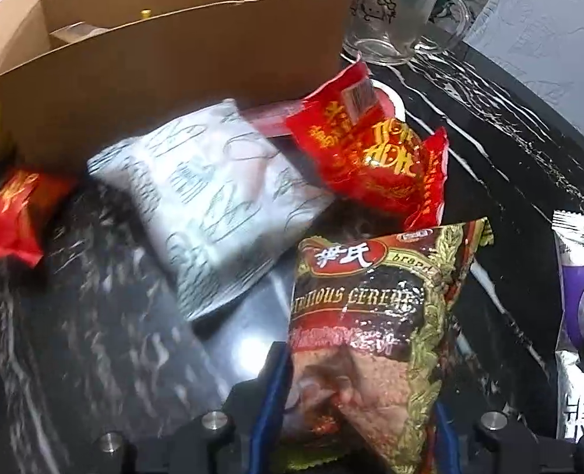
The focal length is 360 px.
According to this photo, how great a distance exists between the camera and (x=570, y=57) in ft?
1.51

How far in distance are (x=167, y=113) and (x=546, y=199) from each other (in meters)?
0.27

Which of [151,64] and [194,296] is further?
[151,64]

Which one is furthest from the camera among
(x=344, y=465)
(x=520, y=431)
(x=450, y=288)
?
(x=344, y=465)

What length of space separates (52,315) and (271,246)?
0.12m

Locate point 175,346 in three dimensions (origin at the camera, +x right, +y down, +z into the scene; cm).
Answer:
(-5.1, 4.6, 14.4)

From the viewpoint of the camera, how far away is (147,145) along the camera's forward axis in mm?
157

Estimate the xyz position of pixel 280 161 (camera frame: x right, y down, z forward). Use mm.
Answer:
(-6, -37, 174)

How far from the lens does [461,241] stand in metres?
0.10

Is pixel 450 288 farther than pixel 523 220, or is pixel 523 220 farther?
pixel 523 220

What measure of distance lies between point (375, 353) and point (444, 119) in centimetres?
23.4

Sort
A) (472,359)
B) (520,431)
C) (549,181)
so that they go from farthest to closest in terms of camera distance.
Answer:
(549,181) → (472,359) → (520,431)

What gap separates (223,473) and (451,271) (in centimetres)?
8.1

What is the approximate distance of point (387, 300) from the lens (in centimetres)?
9.0

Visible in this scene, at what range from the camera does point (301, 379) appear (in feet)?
0.31

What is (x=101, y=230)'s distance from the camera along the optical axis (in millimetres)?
178

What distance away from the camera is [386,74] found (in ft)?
0.95

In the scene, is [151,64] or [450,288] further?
[151,64]

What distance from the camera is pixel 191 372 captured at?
0.14 metres

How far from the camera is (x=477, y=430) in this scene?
0.07 metres

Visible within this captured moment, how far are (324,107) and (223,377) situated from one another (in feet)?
0.44

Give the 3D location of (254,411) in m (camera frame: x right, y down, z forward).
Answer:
(-0.011, 0.043, 0.082)

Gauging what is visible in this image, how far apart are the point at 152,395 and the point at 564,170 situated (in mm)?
328
